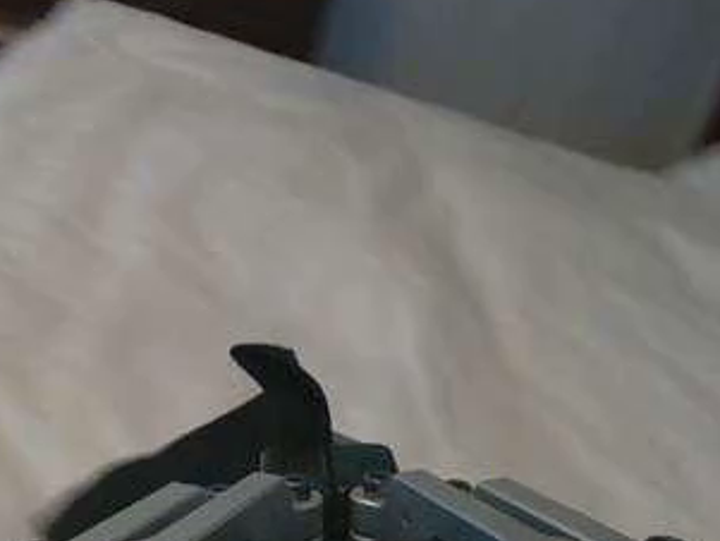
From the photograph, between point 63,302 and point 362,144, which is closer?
point 63,302

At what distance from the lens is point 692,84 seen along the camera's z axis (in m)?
3.617

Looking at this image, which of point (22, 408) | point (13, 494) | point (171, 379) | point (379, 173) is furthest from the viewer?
point (379, 173)

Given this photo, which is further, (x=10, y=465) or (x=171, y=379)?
(x=171, y=379)

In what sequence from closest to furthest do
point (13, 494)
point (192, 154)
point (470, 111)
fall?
point (13, 494) < point (192, 154) < point (470, 111)

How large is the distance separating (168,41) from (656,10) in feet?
8.667

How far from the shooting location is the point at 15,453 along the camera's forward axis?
39.3cm

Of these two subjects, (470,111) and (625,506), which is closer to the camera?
(625,506)

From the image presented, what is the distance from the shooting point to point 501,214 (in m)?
0.974

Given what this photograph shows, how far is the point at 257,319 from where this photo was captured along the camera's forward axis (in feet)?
1.954

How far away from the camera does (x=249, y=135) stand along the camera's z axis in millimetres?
951

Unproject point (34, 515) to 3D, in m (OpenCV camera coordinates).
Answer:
(-0.131, 0.098, 0.370)

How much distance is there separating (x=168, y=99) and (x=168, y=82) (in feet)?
0.247

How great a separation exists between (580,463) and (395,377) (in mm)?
115

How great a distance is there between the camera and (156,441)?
435mm

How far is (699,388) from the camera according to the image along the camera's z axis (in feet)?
2.338

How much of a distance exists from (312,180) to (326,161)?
7.5 cm

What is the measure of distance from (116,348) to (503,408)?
0.238 meters

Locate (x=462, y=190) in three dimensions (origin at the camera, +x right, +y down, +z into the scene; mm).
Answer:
(108, -86, 1022)

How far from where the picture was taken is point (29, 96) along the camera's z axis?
2.983 feet

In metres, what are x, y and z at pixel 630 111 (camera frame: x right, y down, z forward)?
(1.003, -0.598, 3.624)

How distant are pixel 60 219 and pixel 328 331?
8.21 inches

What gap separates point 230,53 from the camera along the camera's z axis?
1.309 metres
